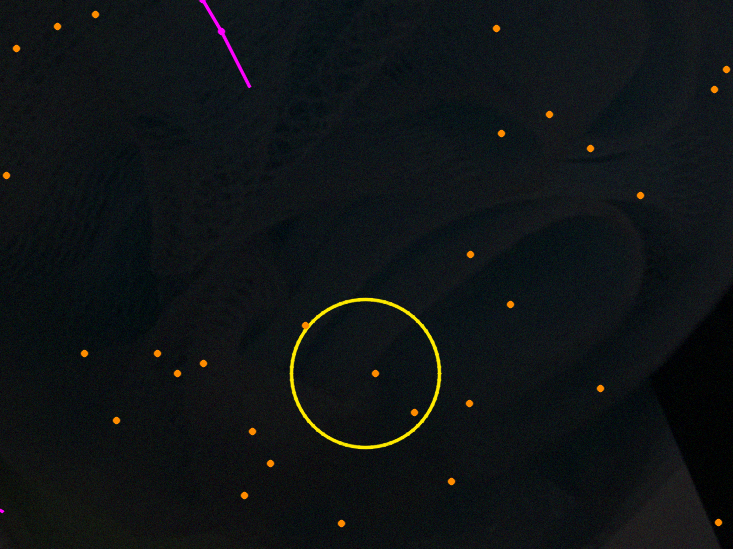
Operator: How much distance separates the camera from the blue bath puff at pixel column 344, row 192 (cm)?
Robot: roughly 9.1 cm
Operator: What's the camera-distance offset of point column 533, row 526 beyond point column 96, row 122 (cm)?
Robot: roughly 2.1 cm
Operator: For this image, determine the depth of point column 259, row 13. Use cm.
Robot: roughly 8.8 cm
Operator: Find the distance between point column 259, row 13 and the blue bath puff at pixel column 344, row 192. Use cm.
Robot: roughly 2.0 cm
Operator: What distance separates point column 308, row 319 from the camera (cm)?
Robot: roughly 9.4 cm
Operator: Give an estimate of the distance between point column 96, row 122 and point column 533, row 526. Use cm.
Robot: roughly 7.2 cm
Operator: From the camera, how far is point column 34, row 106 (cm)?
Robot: roughly 9.3 cm
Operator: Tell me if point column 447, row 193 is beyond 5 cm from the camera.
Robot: yes
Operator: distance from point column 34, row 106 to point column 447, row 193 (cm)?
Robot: roughly 4.6 cm
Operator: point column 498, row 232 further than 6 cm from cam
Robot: yes
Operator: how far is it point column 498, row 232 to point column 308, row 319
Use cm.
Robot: roughly 2.1 cm
